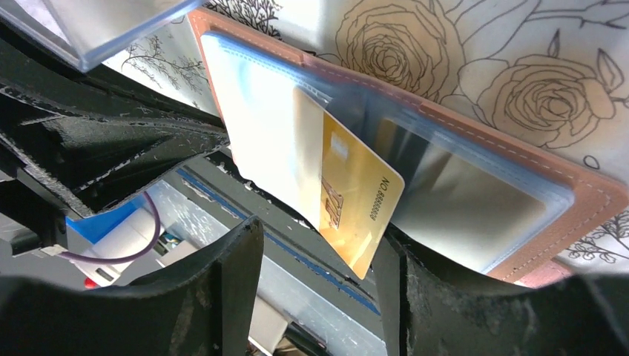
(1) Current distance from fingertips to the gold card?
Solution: about 4 centimeters
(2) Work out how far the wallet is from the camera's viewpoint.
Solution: about 10 centimeters
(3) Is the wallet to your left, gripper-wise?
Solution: no
